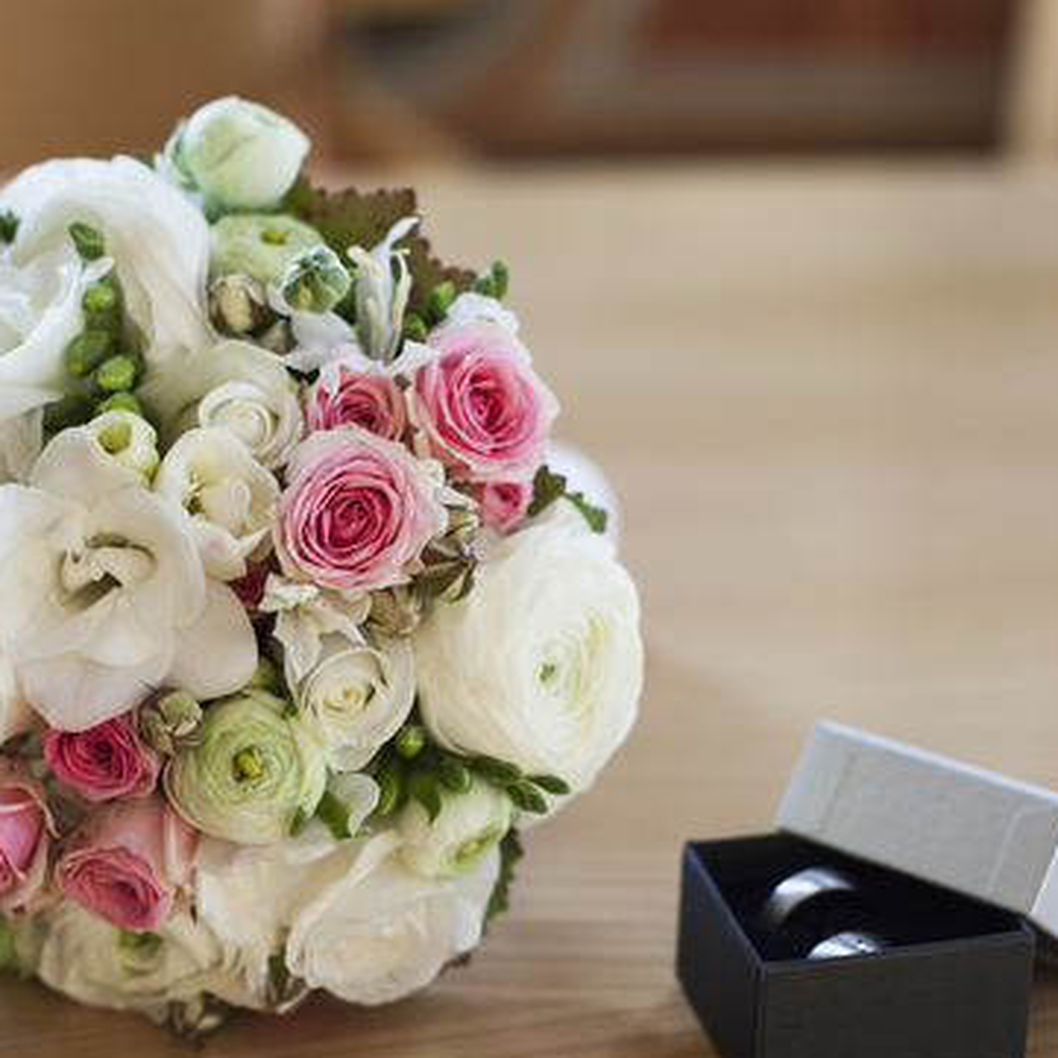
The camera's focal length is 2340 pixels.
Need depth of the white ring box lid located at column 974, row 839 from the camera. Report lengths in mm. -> Approx. 494 mm.
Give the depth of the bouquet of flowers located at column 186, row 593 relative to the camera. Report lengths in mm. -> Approx. 457 mm.
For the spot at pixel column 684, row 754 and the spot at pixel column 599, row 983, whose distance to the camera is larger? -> The spot at pixel column 684, row 754.
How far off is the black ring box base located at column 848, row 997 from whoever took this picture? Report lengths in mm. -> Approx. 484 mm.
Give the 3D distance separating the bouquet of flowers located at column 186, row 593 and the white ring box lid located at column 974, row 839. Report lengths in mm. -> Approx. 174 mm.
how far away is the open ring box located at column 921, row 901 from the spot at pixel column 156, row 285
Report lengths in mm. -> Approx. 214 mm.
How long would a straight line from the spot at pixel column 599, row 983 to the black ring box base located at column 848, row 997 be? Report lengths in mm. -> Approx. 71 mm.
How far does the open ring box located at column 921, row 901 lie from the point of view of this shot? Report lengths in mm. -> Approx. 520 mm.
